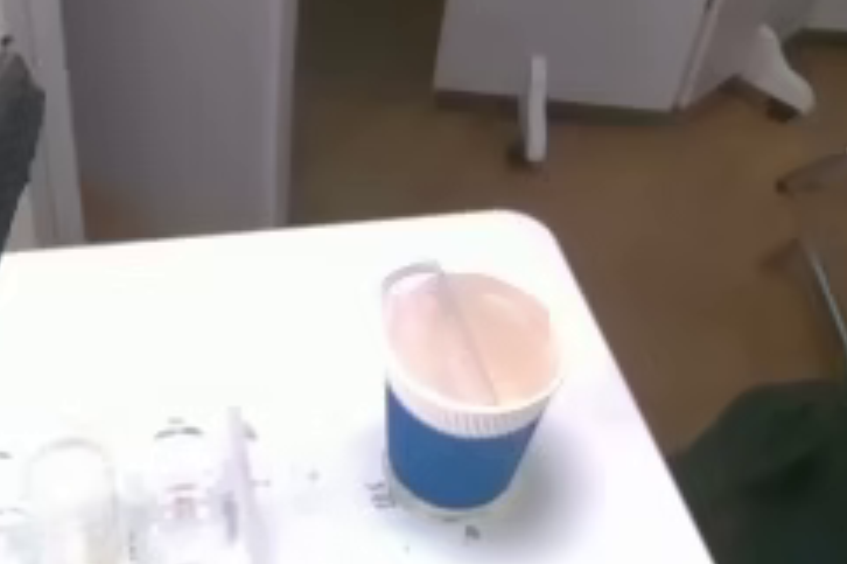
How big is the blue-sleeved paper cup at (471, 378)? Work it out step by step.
Real size ≈ 10.2 cm
Edge pixels: (469, 273), (475, 508)
Apparent size = √((475 − 469)² + (508 − 273)²) = 235 px
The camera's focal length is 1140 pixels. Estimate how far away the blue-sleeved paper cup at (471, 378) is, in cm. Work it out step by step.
Distance from the camera = focal length × real size ÷ apparent size = 1140 × 10.2 ÷ 235 = 49.5 cm
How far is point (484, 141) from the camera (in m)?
1.820
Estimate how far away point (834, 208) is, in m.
1.765
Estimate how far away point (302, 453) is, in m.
0.523
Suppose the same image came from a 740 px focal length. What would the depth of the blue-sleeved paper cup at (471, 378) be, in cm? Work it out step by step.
Distance from the camera = focal length × real size ÷ apparent size = 740 × 10.2 ÷ 235 = 32.1 cm
